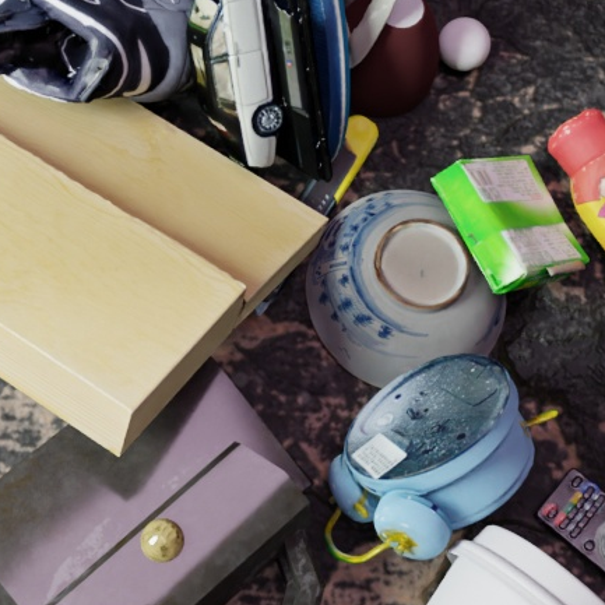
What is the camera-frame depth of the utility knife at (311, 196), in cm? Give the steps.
Opposite edges: (368, 118), (255, 312)
True size across the line of sight ≈ 16.1 cm
Size in pixels = √((368 - 255)² + (312 - 118)²) = 225 px
Focal length ≈ 1280 px
Depth = focal length · true size / size in pixels = 1280 · 16.1 / 225 = 91.6 cm
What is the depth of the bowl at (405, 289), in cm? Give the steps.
Opposite edges: (306, 298), (505, 299)
True size across the line of sight ≈ 13.7 cm
Size in pixels = √((505 - 306)² + (299 - 298)²) = 199 px
Depth = focal length · true size / size in pixels = 1280 · 13.7 / 199 = 88.1 cm
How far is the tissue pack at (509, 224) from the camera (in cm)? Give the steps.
Opposite edges: (472, 158), (544, 283)
True size across the line of sight ≈ 10.1 cm
Size in pixels = √((544 - 472)² + (283 - 158)²) = 144 px
Depth = focal length · true size / size in pixels = 1280 · 10.1 / 144 = 89.8 cm
